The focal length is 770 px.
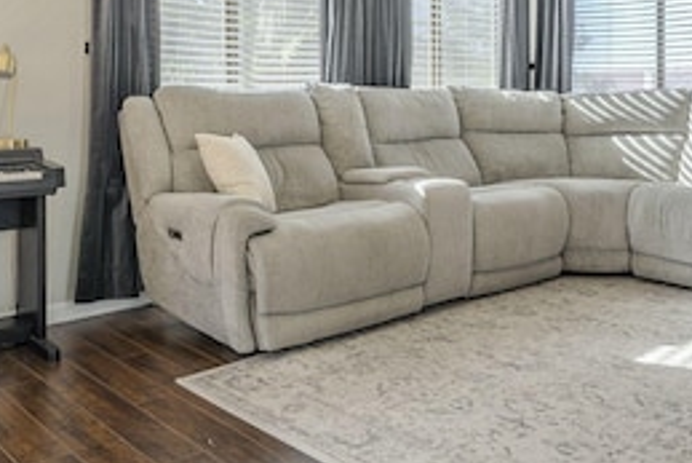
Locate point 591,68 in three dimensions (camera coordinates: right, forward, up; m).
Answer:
(1.86, 5.78, 1.25)

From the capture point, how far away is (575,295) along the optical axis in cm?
410

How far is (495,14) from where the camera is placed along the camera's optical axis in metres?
5.82

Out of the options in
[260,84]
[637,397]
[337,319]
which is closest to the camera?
[637,397]

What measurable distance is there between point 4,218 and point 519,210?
250cm

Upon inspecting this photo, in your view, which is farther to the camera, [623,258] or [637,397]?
[623,258]

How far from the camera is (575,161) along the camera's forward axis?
5217 millimetres

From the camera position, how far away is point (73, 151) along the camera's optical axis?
364 centimetres

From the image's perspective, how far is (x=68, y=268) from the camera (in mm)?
3743

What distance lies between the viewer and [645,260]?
4349 mm

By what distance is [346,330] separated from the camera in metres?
3.38

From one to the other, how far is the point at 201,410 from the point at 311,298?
0.66 m

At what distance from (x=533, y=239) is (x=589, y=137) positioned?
141cm

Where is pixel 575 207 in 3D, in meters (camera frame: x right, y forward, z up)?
(1.30, 4.45, 0.16)

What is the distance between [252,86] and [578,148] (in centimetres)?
230

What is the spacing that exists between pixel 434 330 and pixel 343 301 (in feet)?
1.54

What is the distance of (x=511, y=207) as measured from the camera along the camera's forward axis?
4033mm

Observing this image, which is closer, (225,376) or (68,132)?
(225,376)

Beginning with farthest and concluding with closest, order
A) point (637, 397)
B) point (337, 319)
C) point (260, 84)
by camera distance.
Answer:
point (260, 84) > point (337, 319) > point (637, 397)

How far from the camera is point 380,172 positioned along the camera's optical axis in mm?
4027

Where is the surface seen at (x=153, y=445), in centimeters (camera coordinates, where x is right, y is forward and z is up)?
(-59, 246, -63)

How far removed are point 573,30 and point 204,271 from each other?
150 inches
